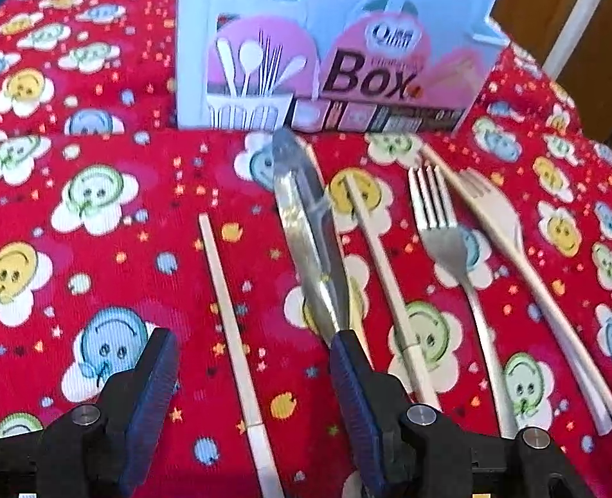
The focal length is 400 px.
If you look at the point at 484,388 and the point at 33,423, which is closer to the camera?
the point at 33,423

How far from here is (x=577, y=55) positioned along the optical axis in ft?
3.437

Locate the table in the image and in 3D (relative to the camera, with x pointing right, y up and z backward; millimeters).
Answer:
[10,259], at (-122, -6, -132)

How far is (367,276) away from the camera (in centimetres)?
16.6

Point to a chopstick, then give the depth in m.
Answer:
(236, 343), 0.138 m

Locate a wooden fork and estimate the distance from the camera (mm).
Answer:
(501,210), 197 mm

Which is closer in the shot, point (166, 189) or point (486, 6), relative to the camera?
point (166, 189)

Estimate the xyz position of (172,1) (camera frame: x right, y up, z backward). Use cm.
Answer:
(-10.6, 20.8, -27.2)

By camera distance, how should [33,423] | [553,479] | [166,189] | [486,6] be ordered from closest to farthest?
[553,479], [33,423], [166,189], [486,6]

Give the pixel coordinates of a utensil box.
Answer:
(335, 53)

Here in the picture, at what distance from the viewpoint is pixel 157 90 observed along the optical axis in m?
0.221

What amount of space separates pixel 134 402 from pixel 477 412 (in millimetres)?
130

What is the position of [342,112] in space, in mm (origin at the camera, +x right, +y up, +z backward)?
(21, 73, -205)

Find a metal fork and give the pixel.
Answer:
(450,246)

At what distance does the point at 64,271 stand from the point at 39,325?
0.025 m

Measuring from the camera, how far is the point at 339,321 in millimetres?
148

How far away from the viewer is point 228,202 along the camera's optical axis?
0.172 m

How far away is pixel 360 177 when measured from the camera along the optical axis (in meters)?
0.195

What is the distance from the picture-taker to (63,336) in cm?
12.4

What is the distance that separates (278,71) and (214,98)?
0.113 feet

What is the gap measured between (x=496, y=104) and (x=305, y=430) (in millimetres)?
306

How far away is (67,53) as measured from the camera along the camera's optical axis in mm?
209
